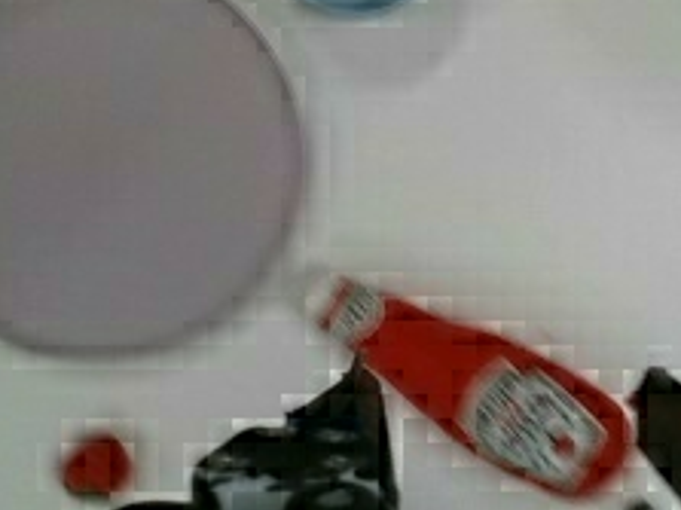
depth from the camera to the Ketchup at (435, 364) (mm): 535
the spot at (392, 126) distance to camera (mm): 572
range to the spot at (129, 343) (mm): 562
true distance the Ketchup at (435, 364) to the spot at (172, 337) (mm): 156
